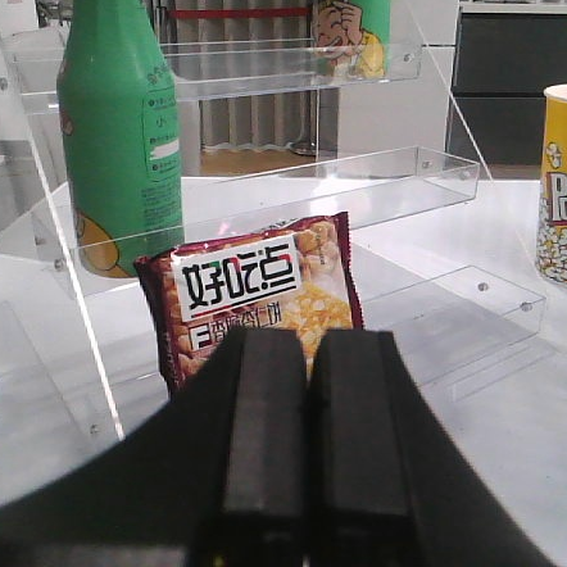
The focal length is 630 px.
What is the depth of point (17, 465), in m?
0.38
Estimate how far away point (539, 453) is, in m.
0.39
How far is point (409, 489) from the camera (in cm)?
7.2
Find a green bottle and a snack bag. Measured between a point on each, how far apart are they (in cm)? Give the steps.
Green bottle: pixel (114, 80), depth ≈ 34.1 cm
Snack bag: pixel (282, 275), depth ≈ 38.2 cm
Gap in the image plane ≈ 14.0 cm
Depth gap = 38.2 − 34.1 = 4.1 cm
Total distance = √(gap in the image plane² + depth gap²) = √(14.0² + 4.1²) = 14.6 cm
